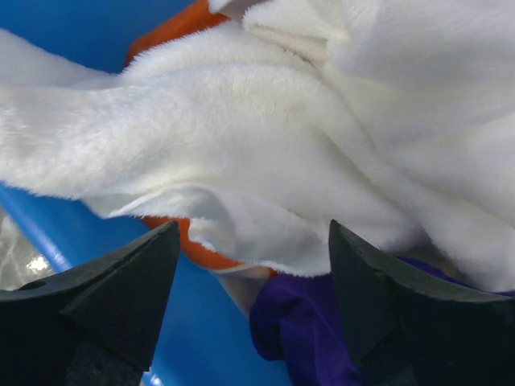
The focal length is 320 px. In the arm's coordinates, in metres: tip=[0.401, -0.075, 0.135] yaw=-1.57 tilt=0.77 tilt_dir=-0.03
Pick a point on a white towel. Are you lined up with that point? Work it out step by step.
White towel: at (358, 112)
Where the gripper would land if lowered straight down: (252, 230)
Gap right in the picture ≈ 0.051 m
Gap up in the picture ≈ 0.056 m
Picture right, in the arm's axes = (cos(yaw), sin(yaw)) = (cos(-1.57), sin(-1.57)) = (0.001, -1.000)
Picture up, in the arm's axes = (-sin(yaw), cos(yaw)) = (1.000, 0.001)
Move = gap right · picture right + gap up · picture up = 0.051 · (0.001, -1.000) + 0.056 · (1.000, 0.001) = (0.056, -0.051) m
Goal = tip + move = (0.401, -0.075) + (0.056, -0.051) = (0.457, -0.126) m
Distance to move = √(0.056² + (-0.051)²) = 0.076 m
Lined up (within 0.02 m)? 0.076 ≥ 0.02, so no
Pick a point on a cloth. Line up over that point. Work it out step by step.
Cloth: at (298, 325)
Where the gripper would land if lowered straight down: (252, 230)
Gap right in the picture ≈ 0.029 m
Gap up in the picture ≈ -0.077 m
Picture right, in the arm's axes = (cos(yaw), sin(yaw)) = (cos(-1.57), sin(-1.57)) = (0.001, -1.000)
Picture up, in the arm's axes = (-sin(yaw), cos(yaw)) = (1.000, 0.001)
Move = gap right · picture right + gap up · picture up = 0.029 · (0.001, -1.000) + (-0.077) · (1.000, 0.001) = (-0.077, -0.029) m
Goal = tip + move = (0.401, -0.075) + (-0.077, -0.029) = (0.324, -0.104) m
Distance to move = √((-0.077)² + (-0.029)²) = 0.082 m
Lined up before the move (within 0.02 m)? 0.082 ≥ 0.02, so no
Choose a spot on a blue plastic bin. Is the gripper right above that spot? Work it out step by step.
Blue plastic bin: at (204, 347)
Where the gripper would land if lowered straight down: (252, 230)
Gap right in the picture ≈ -0.031 m
Gap up in the picture ≈ -0.084 m
Picture right, in the arm's axes = (cos(yaw), sin(yaw)) = (cos(-1.57), sin(-1.57)) = (0.001, -1.000)
Picture up, in the arm's axes = (-sin(yaw), cos(yaw)) = (1.000, 0.001)
Move = gap right · picture right + gap up · picture up = -0.031 · (0.001, -1.000) + (-0.084) · (1.000, 0.001) = (-0.084, 0.031) m
Goal = tip + move = (0.401, -0.075) + (-0.084, 0.031) = (0.317, -0.044) m
Distance to move = √((-0.084)² + 0.031²) = 0.090 m
Lined up (within 0.02 m)? 0.090 ≥ 0.02, so no
